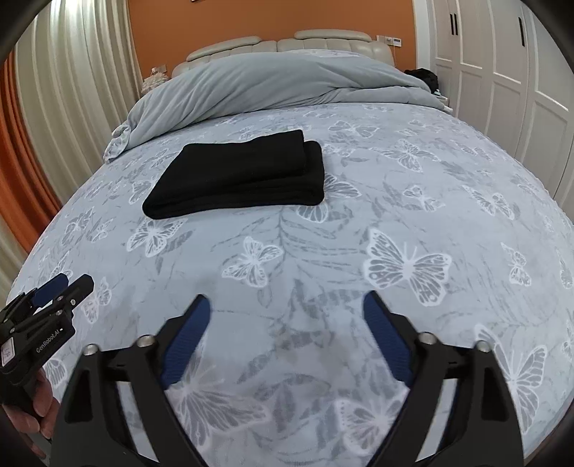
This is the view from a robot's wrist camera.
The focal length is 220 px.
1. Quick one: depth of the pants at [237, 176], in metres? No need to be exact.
0.31
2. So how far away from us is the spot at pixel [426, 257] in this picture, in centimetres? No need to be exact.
22
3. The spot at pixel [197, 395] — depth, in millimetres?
147
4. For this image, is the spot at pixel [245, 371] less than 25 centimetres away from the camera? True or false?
true
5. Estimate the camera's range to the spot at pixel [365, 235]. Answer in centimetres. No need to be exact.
26
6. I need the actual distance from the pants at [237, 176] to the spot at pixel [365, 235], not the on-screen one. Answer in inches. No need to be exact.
8
